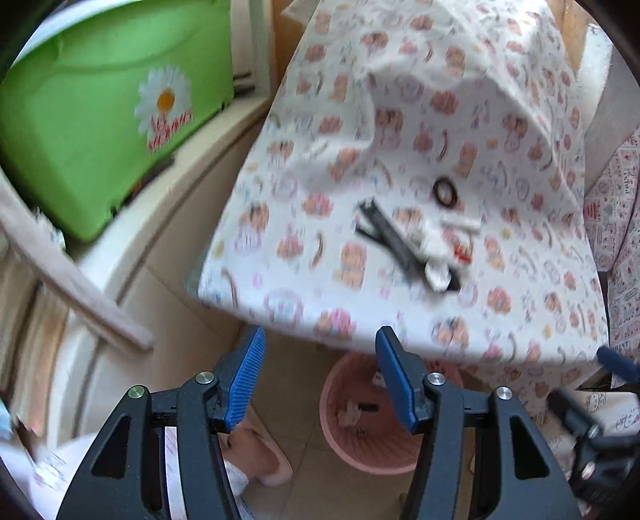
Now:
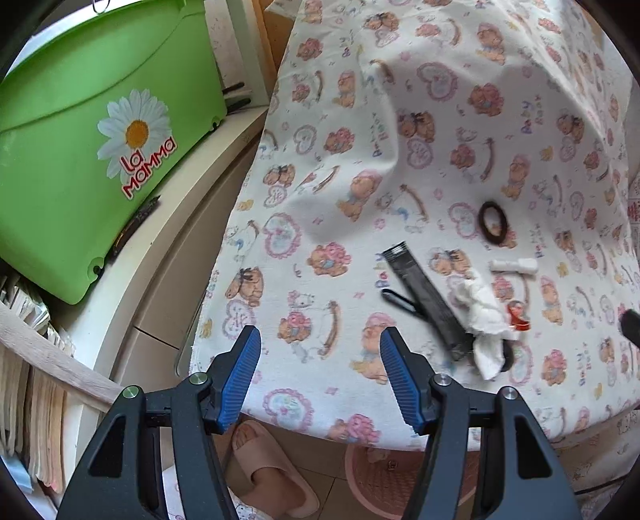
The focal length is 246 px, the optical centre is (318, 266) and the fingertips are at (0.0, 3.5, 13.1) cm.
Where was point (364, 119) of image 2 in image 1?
[351, 110]
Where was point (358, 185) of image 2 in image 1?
[343, 154]
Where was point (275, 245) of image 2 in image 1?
[278, 192]
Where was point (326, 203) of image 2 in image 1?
[318, 167]
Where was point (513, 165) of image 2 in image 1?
[463, 151]
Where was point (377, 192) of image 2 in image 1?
[356, 163]
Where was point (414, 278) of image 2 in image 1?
[380, 223]
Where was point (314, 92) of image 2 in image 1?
[315, 87]
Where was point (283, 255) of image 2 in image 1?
[283, 199]
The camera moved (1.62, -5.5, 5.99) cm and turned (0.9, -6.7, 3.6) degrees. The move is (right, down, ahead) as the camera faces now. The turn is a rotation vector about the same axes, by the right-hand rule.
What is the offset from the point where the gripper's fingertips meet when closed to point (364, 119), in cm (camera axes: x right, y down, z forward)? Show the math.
In image 1: (351, 110)
Lens distortion: too large to triangulate
Depth by eye ≈ 19.2 cm
Right of the camera ≈ 4.2 cm
Down from the camera ≈ -13.4 cm
Offset = (right, down, depth) − fingertips = (4.2, -13.4, 19.2) − (0.0, 3.5, 13.1) = (4.2, -16.9, 6.1) cm
Would the fingertips close on that exact spot? no
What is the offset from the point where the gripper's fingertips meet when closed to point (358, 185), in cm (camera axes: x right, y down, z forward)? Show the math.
In image 1: (343, 154)
Lens distortion: too large to triangulate
Depth by eye ≈ 18.3 cm
Right of the camera ≈ 3.1 cm
Down from the camera ≈ -6.4 cm
Offset = (right, down, depth) − fingertips = (3.1, -6.4, 18.3) − (0.0, 3.5, 13.1) = (3.1, -9.9, 5.2) cm
Would the fingertips close on that exact spot? no
